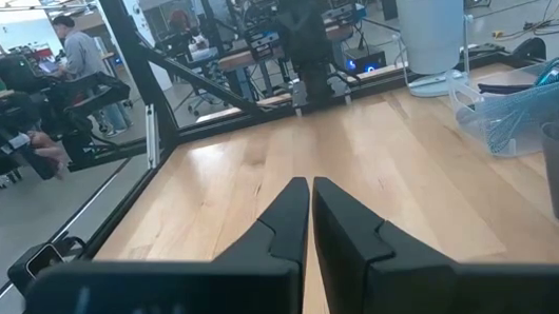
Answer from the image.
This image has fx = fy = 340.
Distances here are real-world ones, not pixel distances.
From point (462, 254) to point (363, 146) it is 25.6 cm.
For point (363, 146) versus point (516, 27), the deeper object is point (516, 27).
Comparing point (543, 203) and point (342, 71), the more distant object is point (342, 71).
